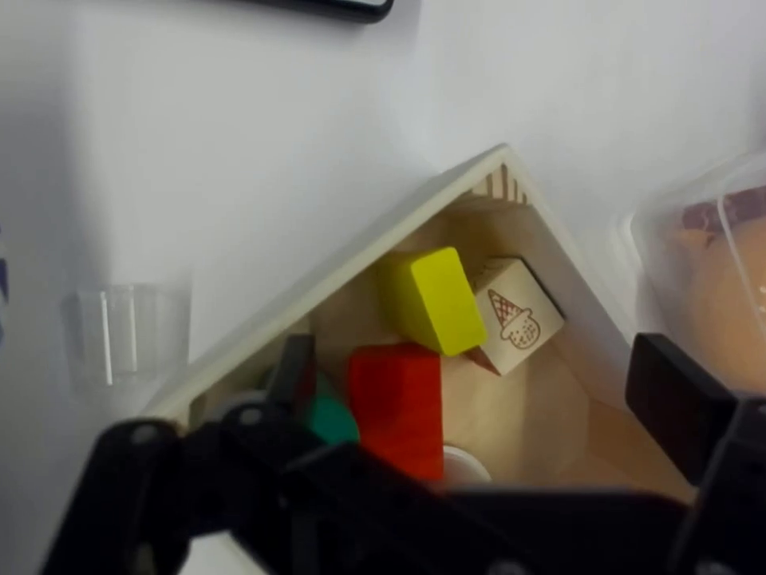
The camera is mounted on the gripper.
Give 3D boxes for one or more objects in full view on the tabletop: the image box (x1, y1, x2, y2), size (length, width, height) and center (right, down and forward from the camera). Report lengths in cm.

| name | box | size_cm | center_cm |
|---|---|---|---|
| clear plastic piece | [61, 284, 188, 393] | [4.2, 3.6, 1.8] | [-9.1, 1.8, 20.1] |

